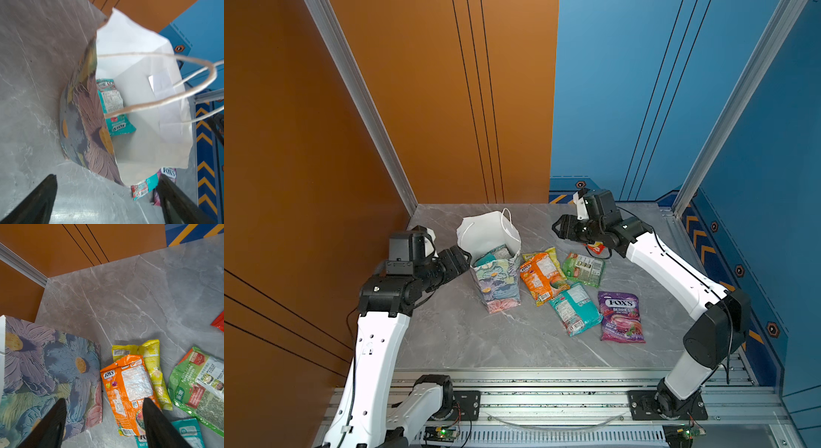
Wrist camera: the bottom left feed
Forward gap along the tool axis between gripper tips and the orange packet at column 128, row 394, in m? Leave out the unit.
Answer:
0.133
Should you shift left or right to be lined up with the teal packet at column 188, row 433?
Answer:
right
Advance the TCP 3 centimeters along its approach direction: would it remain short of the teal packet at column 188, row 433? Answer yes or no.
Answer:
yes
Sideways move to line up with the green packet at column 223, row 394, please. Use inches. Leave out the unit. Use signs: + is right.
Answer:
8.7
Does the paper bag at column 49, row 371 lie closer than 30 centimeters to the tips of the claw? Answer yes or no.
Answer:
yes
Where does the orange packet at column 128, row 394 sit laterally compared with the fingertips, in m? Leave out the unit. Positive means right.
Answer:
0.053
